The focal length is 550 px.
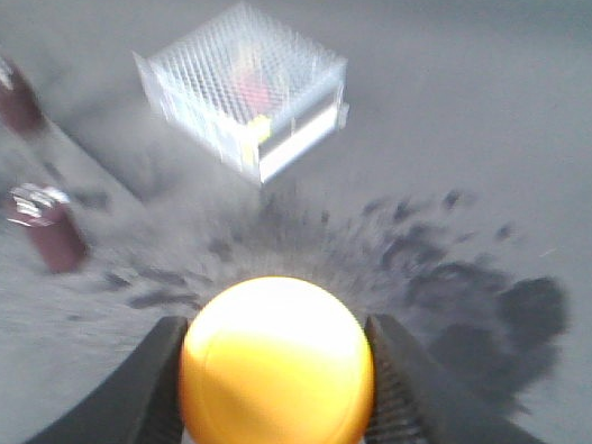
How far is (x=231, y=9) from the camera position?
1.755ft

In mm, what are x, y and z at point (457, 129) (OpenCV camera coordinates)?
(123, -71, 431)

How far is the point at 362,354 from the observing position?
0.105 m

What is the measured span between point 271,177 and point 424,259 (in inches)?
4.75

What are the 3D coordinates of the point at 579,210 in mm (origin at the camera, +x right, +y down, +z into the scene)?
(189, -8, 382)

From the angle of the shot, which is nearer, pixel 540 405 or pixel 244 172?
pixel 540 405

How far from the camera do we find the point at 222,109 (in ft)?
1.273

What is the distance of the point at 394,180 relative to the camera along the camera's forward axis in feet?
1.307

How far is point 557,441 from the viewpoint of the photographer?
0.948 feet

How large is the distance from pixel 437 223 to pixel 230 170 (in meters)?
0.149

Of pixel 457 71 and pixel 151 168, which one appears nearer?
pixel 151 168

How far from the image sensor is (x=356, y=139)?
0.424 metres

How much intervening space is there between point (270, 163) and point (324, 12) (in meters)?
0.216

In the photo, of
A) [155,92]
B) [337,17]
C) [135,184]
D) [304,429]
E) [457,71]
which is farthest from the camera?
[337,17]

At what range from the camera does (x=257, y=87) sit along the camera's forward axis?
402 millimetres

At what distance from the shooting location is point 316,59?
422mm

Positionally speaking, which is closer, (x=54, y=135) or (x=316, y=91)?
(x=316, y=91)

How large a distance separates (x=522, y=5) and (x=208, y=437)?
1.872 ft

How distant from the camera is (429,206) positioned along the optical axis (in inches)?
15.09

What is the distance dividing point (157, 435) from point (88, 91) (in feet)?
1.394

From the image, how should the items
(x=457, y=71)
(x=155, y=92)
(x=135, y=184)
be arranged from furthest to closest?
(x=457, y=71) → (x=155, y=92) → (x=135, y=184)

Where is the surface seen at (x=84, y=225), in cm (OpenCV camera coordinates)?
(-14.2, 0.2, 37.0)
